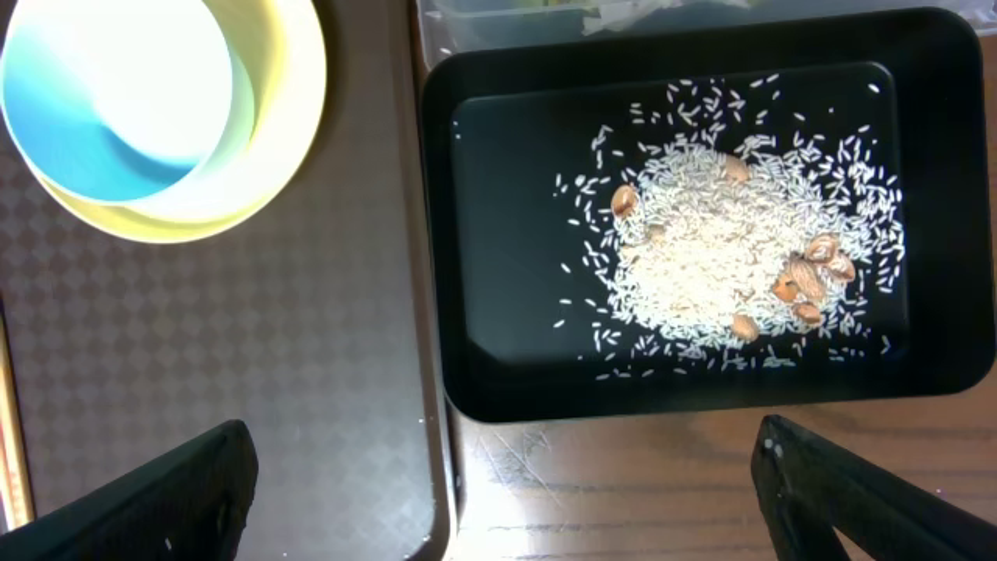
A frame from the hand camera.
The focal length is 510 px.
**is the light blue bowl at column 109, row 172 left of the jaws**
yep

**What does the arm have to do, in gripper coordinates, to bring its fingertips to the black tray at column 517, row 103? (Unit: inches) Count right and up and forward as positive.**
[0.5, 1.7, 9.1]

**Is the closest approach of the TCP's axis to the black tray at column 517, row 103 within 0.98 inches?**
nope

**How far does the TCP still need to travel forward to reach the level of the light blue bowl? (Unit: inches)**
8.4

